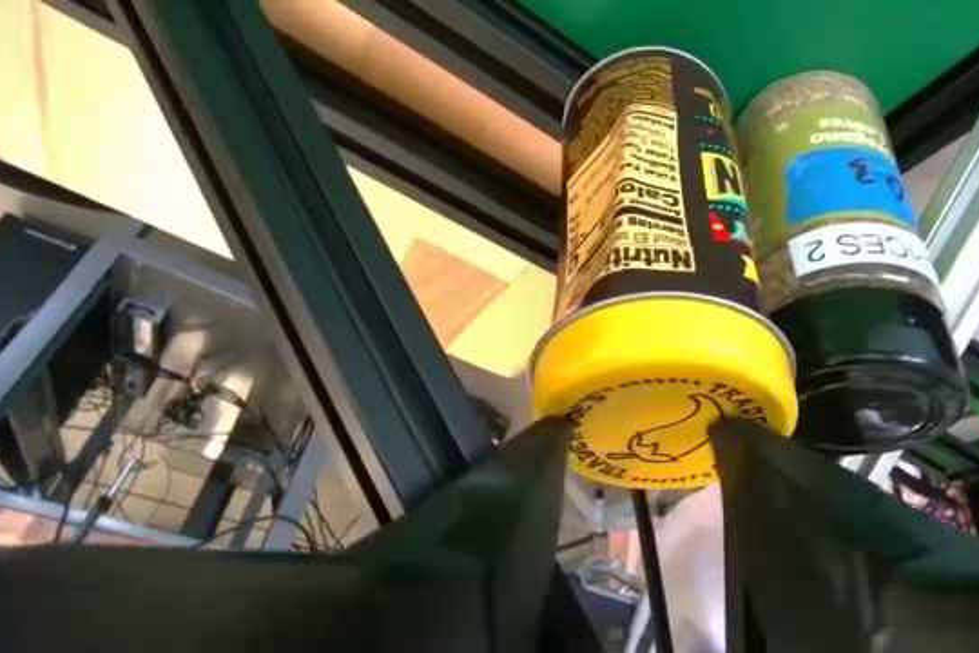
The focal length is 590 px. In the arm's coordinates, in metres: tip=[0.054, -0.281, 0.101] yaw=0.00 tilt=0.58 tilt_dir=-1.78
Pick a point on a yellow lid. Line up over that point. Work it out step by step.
Yellow lid: pixel (664, 427)
Spot straight below the gripper: (623, 434)
Offset right in the picture ≈ 0.007 m
Offset up in the picture ≈ 0.005 m
Picture right, in the arm's axes = (cos(yaw), sin(yaw)) = (cos(0.00), sin(0.00)) = (1.000, 0.000)
Picture up, in the arm's axes = (-sin(yaw), cos(yaw)) = (0.000, 1.000)
Move = offset right × picture right + offset up × picture up = 0.007 × (1.000, 0.000) + 0.005 × (0.000, 1.000) = (0.007, 0.005) m
Target = tip + move = (0.054, -0.281) + (0.007, 0.005) = (0.061, -0.276) m
Distance to move = √(0.007² + 0.005²) = 0.009 m
Lined up already (within 0.02 m)? 0.009 < 0.02, so yes
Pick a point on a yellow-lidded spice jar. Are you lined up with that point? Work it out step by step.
Yellow-lidded spice jar: pixel (659, 256)
Spot straight below the gripper: (623, 434)
Offset right in the picture ≈ 0.003 m
Offset up in the picture ≈ 0.023 m
Picture right, in the arm's axes = (cos(yaw), sin(yaw)) = (cos(0.00), sin(0.00)) = (1.000, 0.000)
Picture up, in the arm's axes = (-sin(yaw), cos(yaw)) = (0.000, 1.000)
Move = offset right × picture right + offset up × picture up = 0.003 × (1.000, 0.000) + 0.023 × (0.000, 1.000) = (0.003, 0.023) m
Target = tip + move = (0.054, -0.281) + (0.003, 0.023) = (0.057, -0.258) m
Distance to move = √(0.003² + 0.023²) = 0.023 m
Lined up (within 0.02 m)? 0.023 ≥ 0.02, so no
